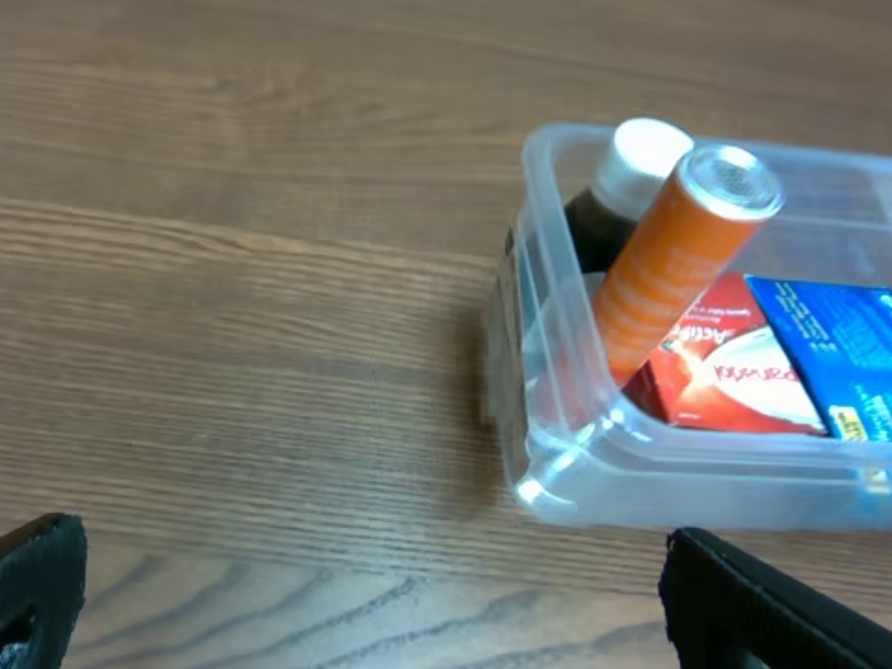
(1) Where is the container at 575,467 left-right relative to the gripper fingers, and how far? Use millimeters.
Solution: 69 millimeters to the right
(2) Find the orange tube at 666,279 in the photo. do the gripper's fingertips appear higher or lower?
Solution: lower
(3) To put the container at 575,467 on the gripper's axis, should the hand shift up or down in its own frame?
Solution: down
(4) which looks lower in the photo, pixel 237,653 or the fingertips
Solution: pixel 237,653
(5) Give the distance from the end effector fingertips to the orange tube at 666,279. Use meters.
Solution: 0.128 meters
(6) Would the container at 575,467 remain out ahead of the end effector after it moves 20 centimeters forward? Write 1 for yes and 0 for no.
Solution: 0
